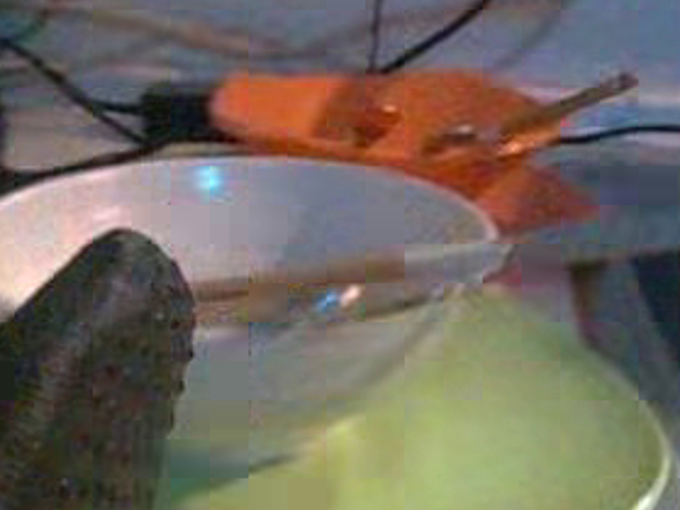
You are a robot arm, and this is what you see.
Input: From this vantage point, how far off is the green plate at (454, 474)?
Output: About 30.0 centimetres.
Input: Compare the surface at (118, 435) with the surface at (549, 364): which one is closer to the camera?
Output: The surface at (118, 435).
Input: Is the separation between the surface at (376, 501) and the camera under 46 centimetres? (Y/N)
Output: Y.
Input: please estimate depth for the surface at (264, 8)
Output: About 69.1 centimetres.
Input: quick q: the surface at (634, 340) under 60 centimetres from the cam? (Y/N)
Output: Y.
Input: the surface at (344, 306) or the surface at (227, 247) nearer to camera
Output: The surface at (344, 306).
